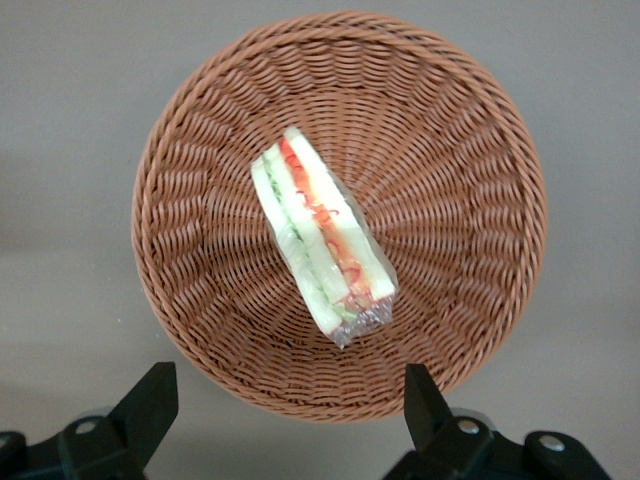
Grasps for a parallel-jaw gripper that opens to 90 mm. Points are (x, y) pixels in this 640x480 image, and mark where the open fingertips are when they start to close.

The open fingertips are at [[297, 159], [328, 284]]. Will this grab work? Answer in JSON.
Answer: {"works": false, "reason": "finger_hits_object"}

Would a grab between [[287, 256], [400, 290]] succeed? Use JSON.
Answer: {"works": false, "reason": "slips"}

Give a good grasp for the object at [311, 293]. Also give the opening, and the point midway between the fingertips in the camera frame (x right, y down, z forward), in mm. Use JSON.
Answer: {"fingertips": [[261, 260], [366, 185]], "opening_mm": 80, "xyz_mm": [-6, -13, 240]}

